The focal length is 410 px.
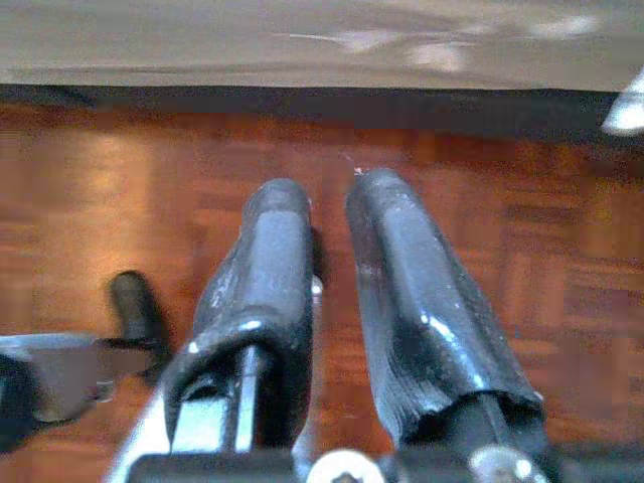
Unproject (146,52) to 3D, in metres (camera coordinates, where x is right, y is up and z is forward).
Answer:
(-0.155, 0.167, 0.361)

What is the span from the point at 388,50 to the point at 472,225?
0.426m

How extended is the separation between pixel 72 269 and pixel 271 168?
38.8 cm

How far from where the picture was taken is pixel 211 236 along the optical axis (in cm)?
69.0

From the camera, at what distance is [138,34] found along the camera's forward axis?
0.335 m

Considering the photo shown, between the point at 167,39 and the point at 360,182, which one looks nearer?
the point at 360,182

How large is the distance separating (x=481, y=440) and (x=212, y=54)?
0.379 meters

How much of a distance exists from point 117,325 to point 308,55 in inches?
21.75

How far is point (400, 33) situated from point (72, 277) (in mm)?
665

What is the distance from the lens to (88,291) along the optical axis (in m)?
0.703

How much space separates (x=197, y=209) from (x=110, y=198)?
0.154 metres

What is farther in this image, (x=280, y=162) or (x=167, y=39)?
(x=280, y=162)

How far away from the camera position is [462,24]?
1.033 feet

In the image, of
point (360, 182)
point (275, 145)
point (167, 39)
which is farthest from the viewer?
point (275, 145)

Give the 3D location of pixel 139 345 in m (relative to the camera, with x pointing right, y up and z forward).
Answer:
(-0.274, -0.165, 0.616)

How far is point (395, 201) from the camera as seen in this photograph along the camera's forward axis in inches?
2.92

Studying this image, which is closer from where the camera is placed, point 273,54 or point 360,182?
point 360,182

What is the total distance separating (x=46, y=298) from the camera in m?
0.709

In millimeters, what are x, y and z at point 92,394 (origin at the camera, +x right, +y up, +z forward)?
(-256, -177, 455)

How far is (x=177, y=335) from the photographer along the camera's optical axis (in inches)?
27.89

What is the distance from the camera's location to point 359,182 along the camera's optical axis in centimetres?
8.8

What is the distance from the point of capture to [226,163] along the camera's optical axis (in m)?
0.683

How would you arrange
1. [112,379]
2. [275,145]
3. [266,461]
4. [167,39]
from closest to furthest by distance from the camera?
[266,461] → [167,39] → [112,379] → [275,145]
